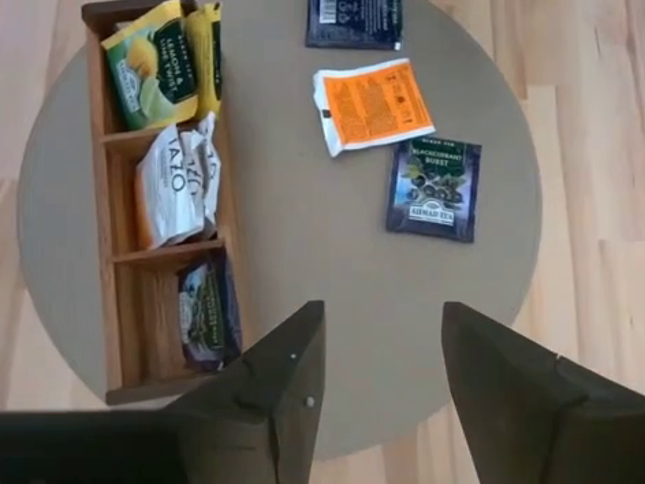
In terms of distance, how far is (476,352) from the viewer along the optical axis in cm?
8.3

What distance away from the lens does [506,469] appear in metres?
0.073

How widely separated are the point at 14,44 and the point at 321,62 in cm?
23.6

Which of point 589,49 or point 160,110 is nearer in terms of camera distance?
point 160,110

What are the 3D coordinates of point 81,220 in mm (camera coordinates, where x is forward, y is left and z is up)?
(323, 171, 15)

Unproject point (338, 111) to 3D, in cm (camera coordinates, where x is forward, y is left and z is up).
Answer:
(32.6, -1.2, 9.6)

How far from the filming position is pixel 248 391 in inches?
2.47

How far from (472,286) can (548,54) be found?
0.201 meters

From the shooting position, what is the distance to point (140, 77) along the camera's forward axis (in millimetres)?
280

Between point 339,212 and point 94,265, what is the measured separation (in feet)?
0.575

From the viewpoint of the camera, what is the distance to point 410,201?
1.033ft

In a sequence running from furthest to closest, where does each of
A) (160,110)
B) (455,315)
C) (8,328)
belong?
(8,328) > (160,110) > (455,315)

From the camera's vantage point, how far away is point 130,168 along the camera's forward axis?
1.007 ft

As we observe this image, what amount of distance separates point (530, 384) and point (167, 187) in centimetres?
23.8

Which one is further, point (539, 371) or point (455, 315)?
point (455, 315)

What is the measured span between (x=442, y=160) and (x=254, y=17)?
18.6cm

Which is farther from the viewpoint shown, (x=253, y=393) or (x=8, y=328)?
(x=8, y=328)

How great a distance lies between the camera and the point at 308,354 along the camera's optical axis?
0.250ft

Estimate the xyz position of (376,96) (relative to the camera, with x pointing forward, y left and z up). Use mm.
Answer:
(331, -41, 110)

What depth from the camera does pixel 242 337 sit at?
0.800ft

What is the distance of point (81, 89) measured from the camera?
1.122ft

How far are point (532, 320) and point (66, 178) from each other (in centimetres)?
34.9

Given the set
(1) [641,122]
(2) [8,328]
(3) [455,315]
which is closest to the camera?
(3) [455,315]
